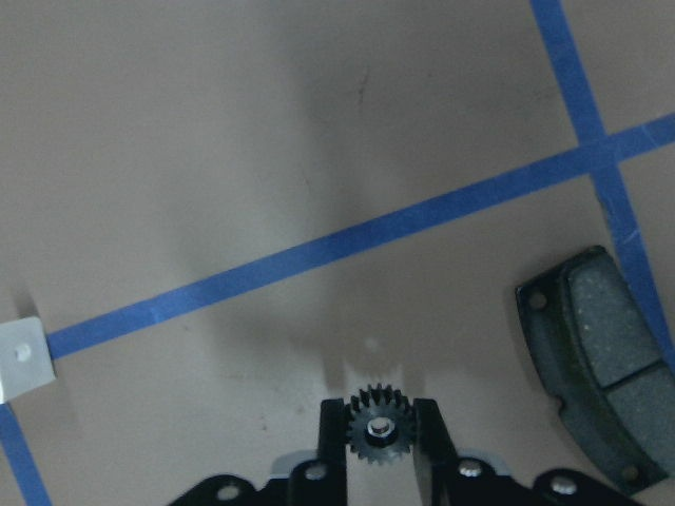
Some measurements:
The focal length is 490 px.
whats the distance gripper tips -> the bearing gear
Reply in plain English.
The separation between the fingertips and the bearing gear measures 0.007 meters.
